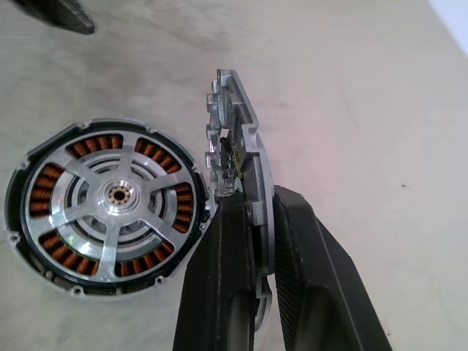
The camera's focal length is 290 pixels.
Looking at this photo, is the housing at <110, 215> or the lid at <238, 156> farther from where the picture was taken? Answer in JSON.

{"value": "housing"}

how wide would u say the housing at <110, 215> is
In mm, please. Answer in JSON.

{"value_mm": 98}

